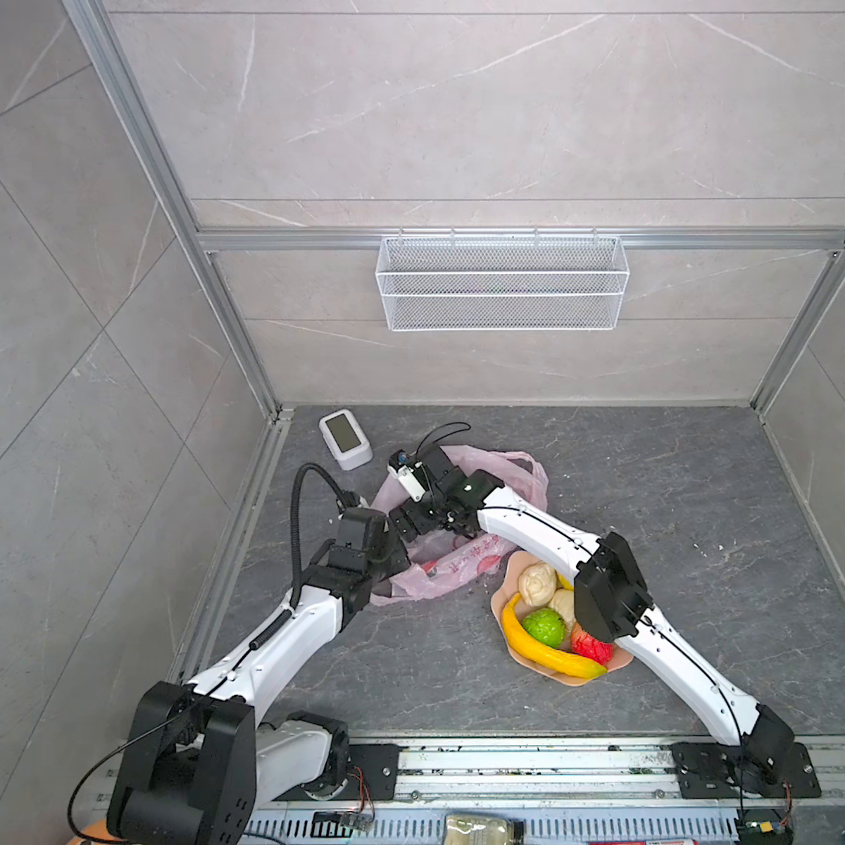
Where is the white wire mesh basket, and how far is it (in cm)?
(419, 290), 90.1 cm
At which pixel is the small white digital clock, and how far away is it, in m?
(346, 441), 1.104 m
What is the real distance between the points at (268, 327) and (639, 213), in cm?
78.2
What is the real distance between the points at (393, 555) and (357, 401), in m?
0.570
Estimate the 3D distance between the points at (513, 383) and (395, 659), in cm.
66.1
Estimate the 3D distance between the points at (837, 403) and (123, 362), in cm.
126.7
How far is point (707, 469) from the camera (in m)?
1.118
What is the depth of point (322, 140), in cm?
81.9
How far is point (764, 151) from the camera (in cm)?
84.3
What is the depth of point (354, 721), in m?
0.800
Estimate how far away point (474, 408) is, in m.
1.229
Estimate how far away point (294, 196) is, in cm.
89.2
